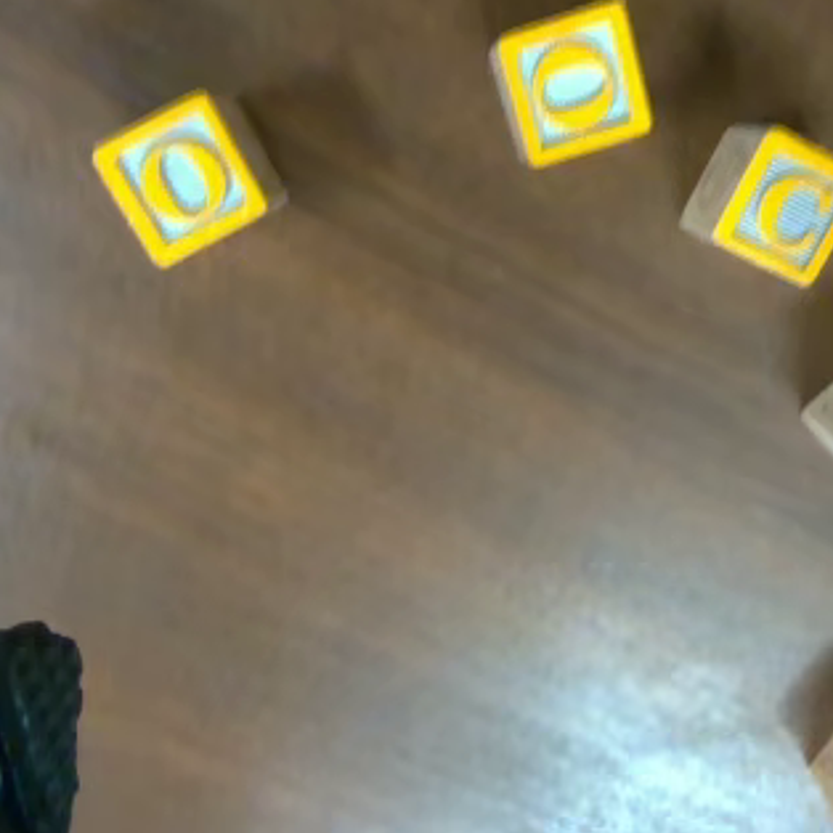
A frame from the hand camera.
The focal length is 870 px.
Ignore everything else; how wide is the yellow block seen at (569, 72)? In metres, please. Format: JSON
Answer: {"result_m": 0.03}
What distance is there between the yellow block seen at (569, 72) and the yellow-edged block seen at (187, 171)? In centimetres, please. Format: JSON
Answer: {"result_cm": 9}
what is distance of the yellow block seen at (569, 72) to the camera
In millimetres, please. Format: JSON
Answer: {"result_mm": 198}
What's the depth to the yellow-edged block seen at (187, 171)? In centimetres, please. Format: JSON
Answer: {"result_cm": 20}
